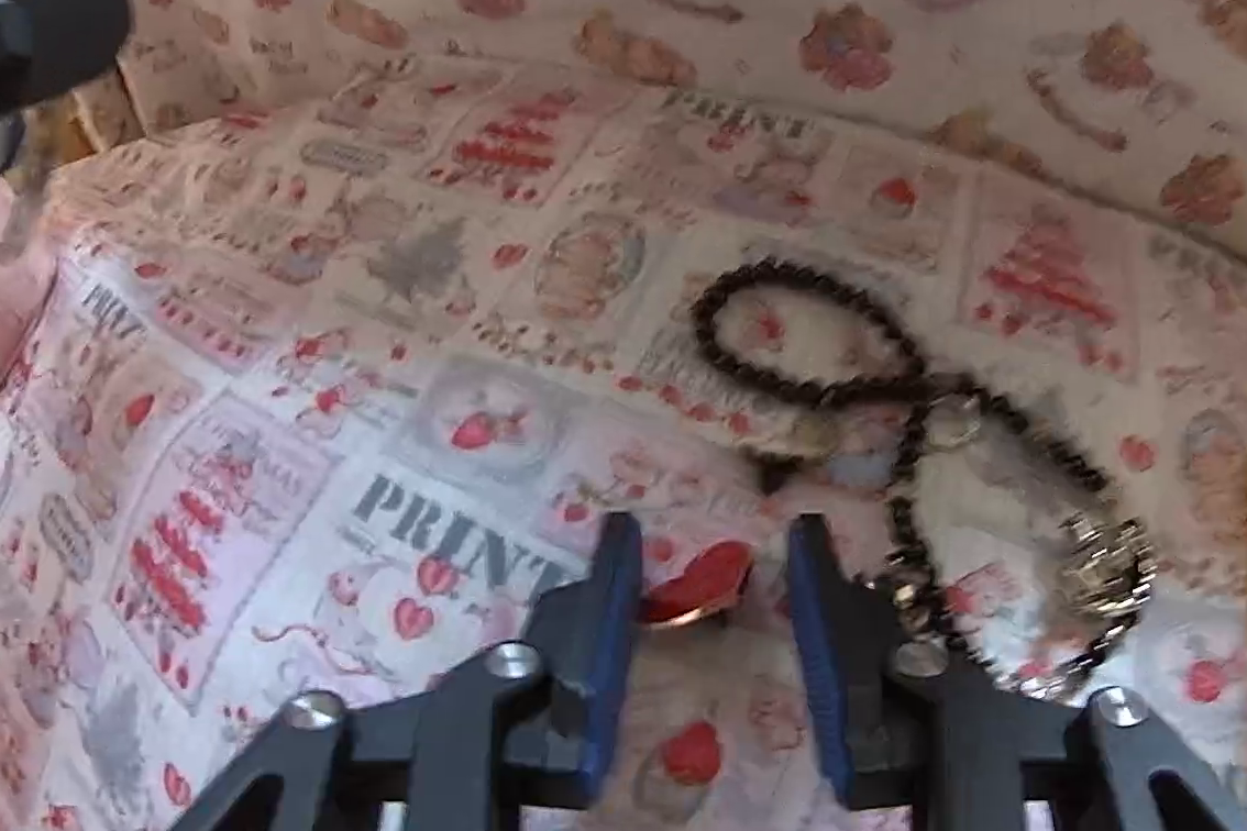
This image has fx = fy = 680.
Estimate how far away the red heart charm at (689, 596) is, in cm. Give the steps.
Physical size ≈ 2.4 cm
Endpoints: (646, 626), (752, 555)
Size in the image = √((752 − 646)² + (626 − 555)²) = 128 px
Depth = focal length × physical size / size in the image = 680 × 2.4 / 128 = 12.8 cm
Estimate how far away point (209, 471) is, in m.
0.132
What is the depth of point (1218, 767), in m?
0.094
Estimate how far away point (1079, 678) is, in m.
0.112
